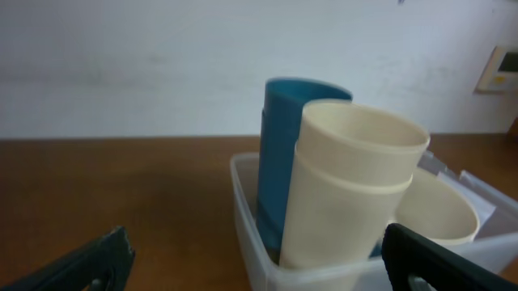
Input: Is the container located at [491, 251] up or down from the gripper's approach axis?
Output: down
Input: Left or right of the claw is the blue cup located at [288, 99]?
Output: right
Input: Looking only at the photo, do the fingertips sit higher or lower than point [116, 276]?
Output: higher
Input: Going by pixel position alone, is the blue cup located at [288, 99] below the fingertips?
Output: no
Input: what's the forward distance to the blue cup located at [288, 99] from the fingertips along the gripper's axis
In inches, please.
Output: 6.5
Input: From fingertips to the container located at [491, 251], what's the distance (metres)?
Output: 0.292
